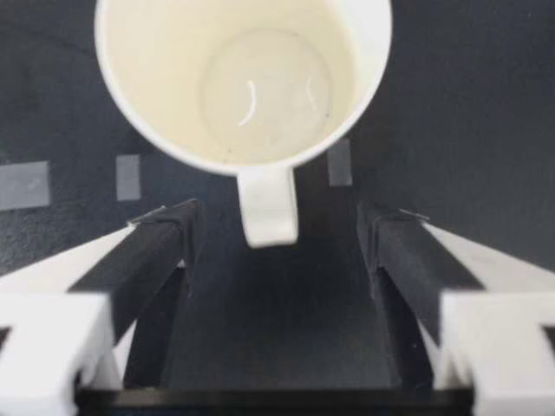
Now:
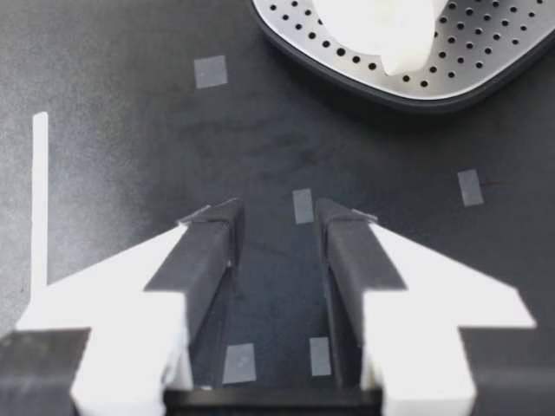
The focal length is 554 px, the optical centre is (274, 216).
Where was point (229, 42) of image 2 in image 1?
out of view
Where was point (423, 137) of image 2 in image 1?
out of view
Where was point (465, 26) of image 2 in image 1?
out of view
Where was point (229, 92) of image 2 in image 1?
out of view
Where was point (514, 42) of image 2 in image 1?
out of view
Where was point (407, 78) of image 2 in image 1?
out of view
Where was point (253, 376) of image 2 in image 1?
[46, 200]
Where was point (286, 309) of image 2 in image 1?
[88, 121]
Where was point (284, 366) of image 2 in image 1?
[84, 188]
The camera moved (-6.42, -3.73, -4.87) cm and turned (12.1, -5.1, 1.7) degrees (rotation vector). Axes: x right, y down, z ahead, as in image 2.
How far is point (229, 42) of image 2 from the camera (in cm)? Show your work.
Same point in image 1: out of view, so can't triangulate
Depth by eye ≈ 33.2 cm
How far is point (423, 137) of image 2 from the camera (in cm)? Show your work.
Same point in image 1: out of view, so can't triangulate
Depth by eye ≈ 30.2 cm
